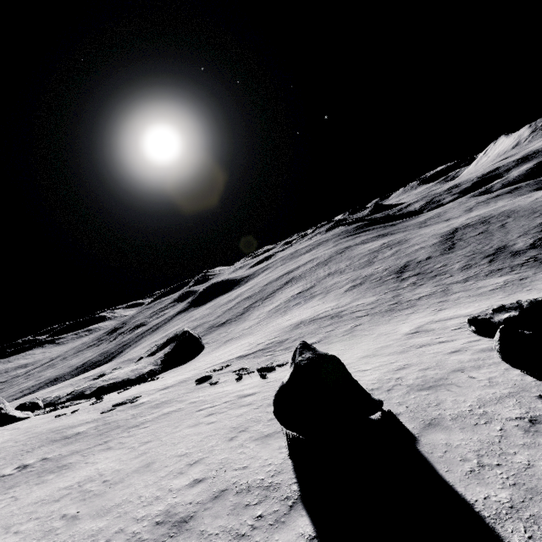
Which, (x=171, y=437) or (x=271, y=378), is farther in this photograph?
(x=271, y=378)

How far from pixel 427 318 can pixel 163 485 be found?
19451 mm

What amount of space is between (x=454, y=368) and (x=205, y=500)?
9777 millimetres

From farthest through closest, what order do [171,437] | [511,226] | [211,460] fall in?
[511,226] > [171,437] > [211,460]

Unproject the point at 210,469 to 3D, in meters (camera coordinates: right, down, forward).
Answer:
(-1.79, 5.87, 8.01)

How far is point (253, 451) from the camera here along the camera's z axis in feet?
27.2

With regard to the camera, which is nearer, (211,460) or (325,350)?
(211,460)

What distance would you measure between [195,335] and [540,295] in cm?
4913

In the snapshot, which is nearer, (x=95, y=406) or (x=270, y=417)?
(x=270, y=417)

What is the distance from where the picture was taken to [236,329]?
57.3 meters

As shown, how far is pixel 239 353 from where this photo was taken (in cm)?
2914

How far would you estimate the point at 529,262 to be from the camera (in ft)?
89.3

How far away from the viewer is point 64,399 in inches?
1497

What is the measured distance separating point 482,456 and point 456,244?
44.9m

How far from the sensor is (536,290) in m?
20.5

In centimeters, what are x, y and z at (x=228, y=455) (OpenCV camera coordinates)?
(-134, 578, 851)

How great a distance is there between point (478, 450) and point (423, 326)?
46.2 feet

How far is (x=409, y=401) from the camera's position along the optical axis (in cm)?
873

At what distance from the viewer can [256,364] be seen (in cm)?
2186

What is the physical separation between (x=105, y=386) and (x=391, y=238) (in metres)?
76.4

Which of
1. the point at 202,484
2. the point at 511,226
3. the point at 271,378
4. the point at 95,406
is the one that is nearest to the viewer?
the point at 202,484

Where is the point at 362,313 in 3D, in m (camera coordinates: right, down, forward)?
(9.28, 4.32, 27.36)

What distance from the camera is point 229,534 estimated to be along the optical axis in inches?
223
